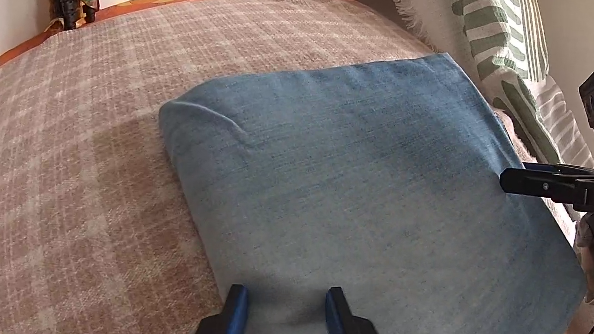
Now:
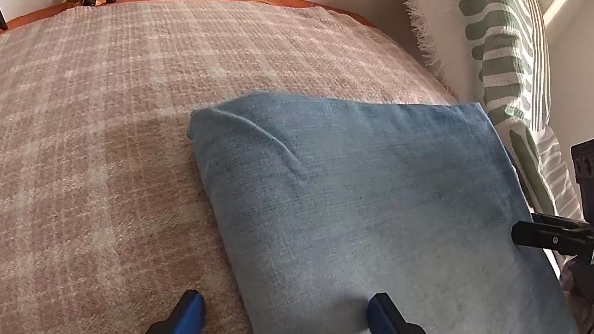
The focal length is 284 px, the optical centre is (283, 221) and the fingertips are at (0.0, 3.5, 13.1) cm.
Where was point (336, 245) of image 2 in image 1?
[285, 201]
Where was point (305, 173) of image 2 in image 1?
[252, 142]
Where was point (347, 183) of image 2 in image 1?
[295, 145]
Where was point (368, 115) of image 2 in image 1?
[320, 80]
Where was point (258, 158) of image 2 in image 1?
[210, 136]
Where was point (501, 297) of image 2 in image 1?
[484, 243]
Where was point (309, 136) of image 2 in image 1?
[256, 109]
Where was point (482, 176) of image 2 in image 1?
[455, 122]
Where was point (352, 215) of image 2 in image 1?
[302, 173]
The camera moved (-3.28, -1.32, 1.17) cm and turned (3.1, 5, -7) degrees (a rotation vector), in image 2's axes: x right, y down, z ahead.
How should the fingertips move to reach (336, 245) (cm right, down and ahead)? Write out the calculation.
Same point in image 1: (285, 201)
Lens distortion: small
With the camera's turn undone = (285, 201) rotated by (-3.1, -5, 7) degrees = (262, 215)
Shift in x = 262 − 336 = -74 px
Pixels from centre = 262 − 283 = -21 px
Depth = (focal length × move right − pixels from centre × move ahead) / shift = (284 × (-3.28) − (-21) × 1.17) / (-74) = (-931.52 − (-24.57)) / (-74) = -906.95 / (-74) = 12.3 cm
Right of the camera = (x − centre x) × depth / focal length = (336 − 283) × 12.3 / 284 = 2.3 cm
Down from the camera = (y − centre y) × depth / focal length = (245 − 221) × 12.3 / 284 = 1.0 cm
Offset = (right, down, depth) − fingertips = (2.3, 1.0, 12.3) − (0.0, 3.5, 13.1) = (2.3, -2.5, -0.8) cm
Would closing now pinch that exact spot? no
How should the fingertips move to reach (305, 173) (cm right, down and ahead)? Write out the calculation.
Same point in image 1: (252, 142)
Lens distortion: small
With the camera's turn undone = (252, 142) rotated by (-3.1, -5, 7) degrees = (236, 153)
Shift in x = 236 − 305 = -69 px
Pixels from centre = 236 − 283 = -47 px
Depth = (focal length × move right − pixels from centre × move ahead) / shift = (284 × (-3.28) − (-47) × 1.17) / (-69) = (-931.52 − (-54.99)) / (-69) = -876.53 / (-69) = 12.7 cm
Right of the camera = (x − centre x) × depth / focal length = (305 − 283) × 12.7 / 284 = 1.0 cm
Down from the camera = (y − centre y) × depth / focal length = (173 − 221) × 12.7 / 284 = -2.1 cm
Offset = (right, down, depth) − fingertips = (1.0, -2.1, 12.7) − (0.0, 3.5, 13.1) = (1.0, -5.6, -0.4) cm
Would closing now pinch that exact spot? no
